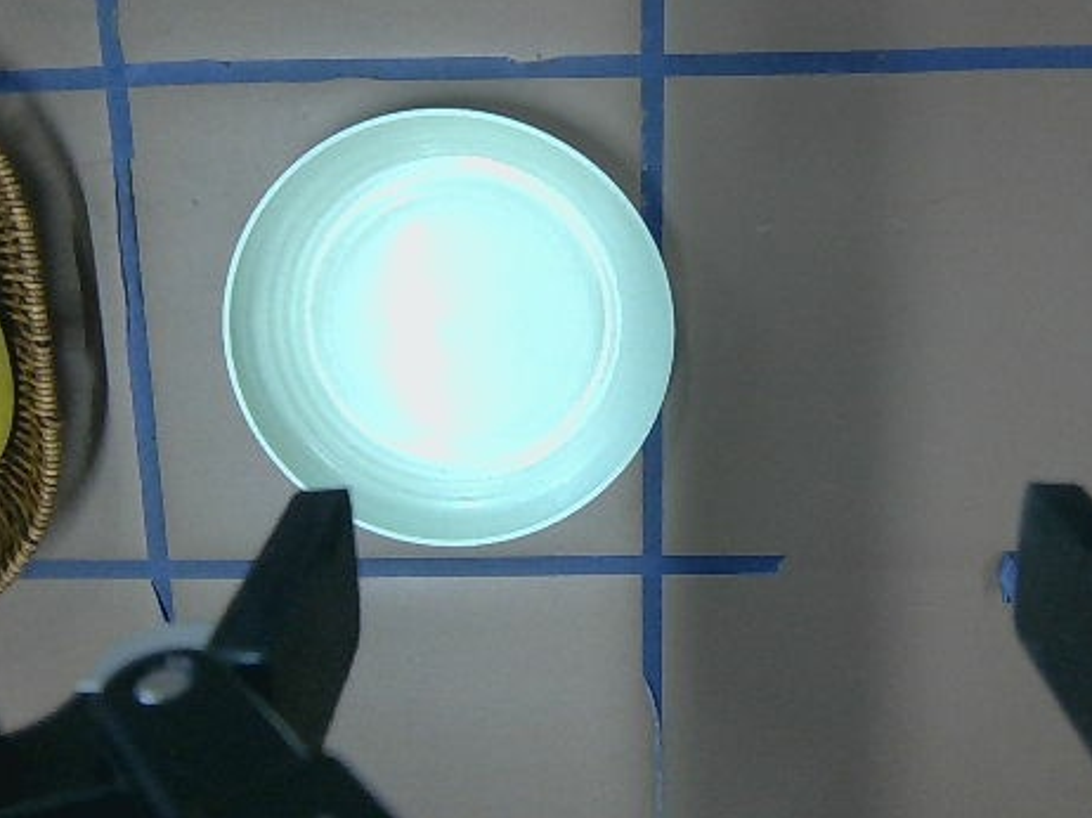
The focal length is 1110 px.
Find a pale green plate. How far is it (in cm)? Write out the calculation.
Pixel: (450, 325)
Endpoints: (259, 204), (639, 448)
Size in pixels = sqrt((639 - 259)**2 + (448 - 204)**2) = 452 px
Physical size ~ 19.7 cm
Depth = focal length * physical size / size in pixels = 1110 * 19.7 / 452 = 48.4 cm
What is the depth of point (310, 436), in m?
0.500
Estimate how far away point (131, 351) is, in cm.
50.8
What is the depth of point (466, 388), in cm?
50.3
